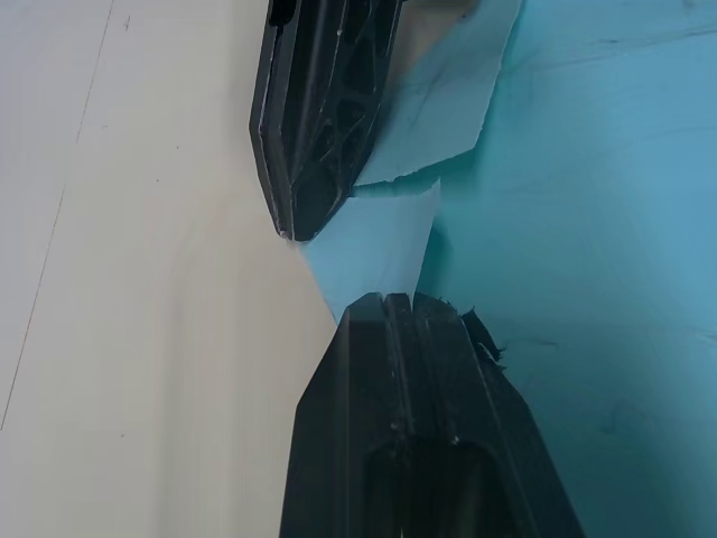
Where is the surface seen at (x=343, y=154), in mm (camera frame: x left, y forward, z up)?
(4, 112, 29)

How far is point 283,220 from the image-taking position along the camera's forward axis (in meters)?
0.12

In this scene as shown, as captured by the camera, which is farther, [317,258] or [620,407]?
[317,258]

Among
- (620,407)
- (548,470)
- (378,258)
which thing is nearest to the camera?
(548,470)

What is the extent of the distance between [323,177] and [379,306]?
4.6cm

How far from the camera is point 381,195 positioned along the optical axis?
11.8cm

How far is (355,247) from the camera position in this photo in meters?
0.11

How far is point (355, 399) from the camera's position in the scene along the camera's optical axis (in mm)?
59

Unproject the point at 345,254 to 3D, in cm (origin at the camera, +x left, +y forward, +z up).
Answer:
(0.3, 10.9, 0.3)

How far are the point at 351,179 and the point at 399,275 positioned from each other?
0.112 ft

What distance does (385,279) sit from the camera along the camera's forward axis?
97mm

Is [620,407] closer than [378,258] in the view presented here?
Yes

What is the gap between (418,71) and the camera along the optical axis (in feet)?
0.40

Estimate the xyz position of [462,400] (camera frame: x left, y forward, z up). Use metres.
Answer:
(-0.014, 0.060, -0.018)

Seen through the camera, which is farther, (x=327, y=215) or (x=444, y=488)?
(x=327, y=215)

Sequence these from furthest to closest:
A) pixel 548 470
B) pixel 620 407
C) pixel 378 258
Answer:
pixel 378 258
pixel 620 407
pixel 548 470

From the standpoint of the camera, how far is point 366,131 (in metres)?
0.11

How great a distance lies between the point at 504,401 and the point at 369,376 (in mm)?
20

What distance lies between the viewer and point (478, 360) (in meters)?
0.07

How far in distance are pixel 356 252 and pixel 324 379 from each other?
4.5cm

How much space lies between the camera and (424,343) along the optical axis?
0.223 feet

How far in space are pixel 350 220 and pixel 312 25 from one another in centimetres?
4.5
